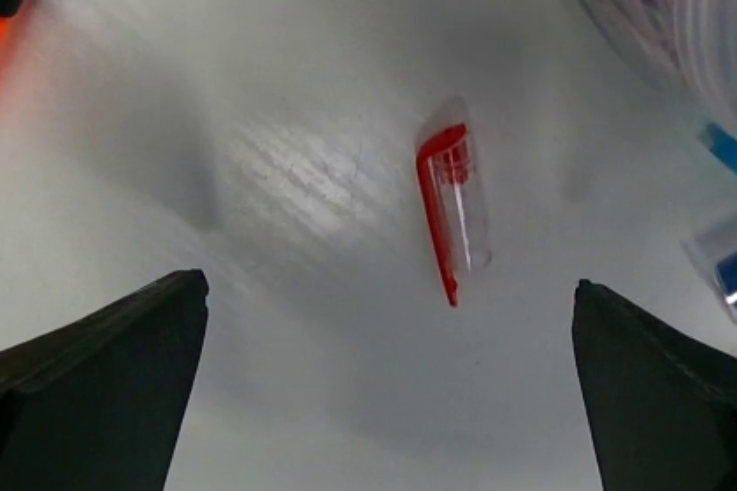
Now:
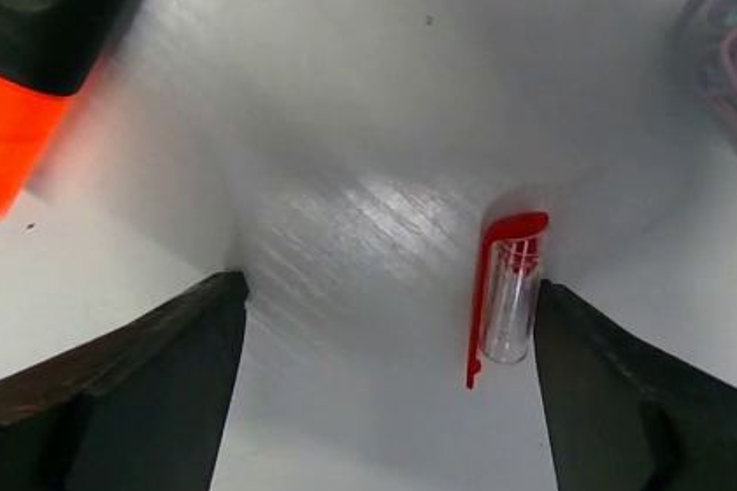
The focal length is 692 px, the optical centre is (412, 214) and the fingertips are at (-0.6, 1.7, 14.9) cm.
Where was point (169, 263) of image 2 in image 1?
[113, 197]
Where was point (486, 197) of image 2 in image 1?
[410, 113]
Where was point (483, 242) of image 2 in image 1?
[413, 159]
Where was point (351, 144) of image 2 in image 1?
[281, 67]
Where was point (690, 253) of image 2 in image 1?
[596, 159]
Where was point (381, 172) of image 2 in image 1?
[311, 93]
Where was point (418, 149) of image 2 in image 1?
[343, 69]
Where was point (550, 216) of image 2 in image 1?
[466, 126]
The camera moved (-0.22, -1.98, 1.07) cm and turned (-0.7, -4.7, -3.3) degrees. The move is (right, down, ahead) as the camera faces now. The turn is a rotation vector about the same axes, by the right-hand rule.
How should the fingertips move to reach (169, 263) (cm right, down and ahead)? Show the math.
Match in image 1: (113, 197)
Lens distortion: small
Corrected for the turn = (113, 197) rotated by (0.7, 4.7, 3.3) degrees = (180, 174)
Disparity in y = 174 − 263 = -89 px
Pixels from centre = 174 − 214 = -40 px
Depth = (focal length × move down − pixels from centre × move ahead) / disparity = (692 × (-1.98) − (-40) × 1.07) / (-89) = (-1370.16 − (-42.8)) / (-89) = -1327.36 / (-89) = 14.9 cm
Right of the camera = (x − centre x) × depth / focal length = (169 − 412) × 14.9 / 692 = -5.2 cm
Down from the camera = (y − centre y) × depth / focal length = (263 − 214) × 14.9 / 692 = 1.1 cm
From the fingertips = (right, down, depth) − fingertips = (-5.2, 1.1, 14.9) − (-0.6, 1.7, 14.9) = (-4.6, -0.6, 0.0) cm
Would the fingertips close on that exact spot? maybe
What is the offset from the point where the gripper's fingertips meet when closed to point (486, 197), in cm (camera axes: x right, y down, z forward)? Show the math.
Match in image 1: (410, 113)
Lens distortion: small
Corrected for the turn = (410, 113) rotated by (0.7, 4.7, 3.3) degrees = (473, 106)
Disparity in y = 106 − 197 = -91 px
Pixels from centre = 106 − 214 = -108 px
Depth = (focal length × move down − pixels from centre × move ahead) / disparity = (692 × (-1.98) − (-108) × 1.07) / (-91) = (-1370.16 − (-115.56)) / (-91) = -1254.6 / (-91) = 13.8 cm
Right of the camera = (x − centre x) × depth / focal length = (486 − 412) × 13.8 / 692 = 1.5 cm
Down from the camera = (y − centre y) × depth / focal length = (197 − 214) × 13.8 / 692 = -0.3 cm
From the fingertips = (right, down, depth) − fingertips = (1.5, -0.3, 13.8) − (-0.6, 1.7, 14.9) = (2.1, -2.0, -1.1) cm
Would the fingertips close on that exact spot? no
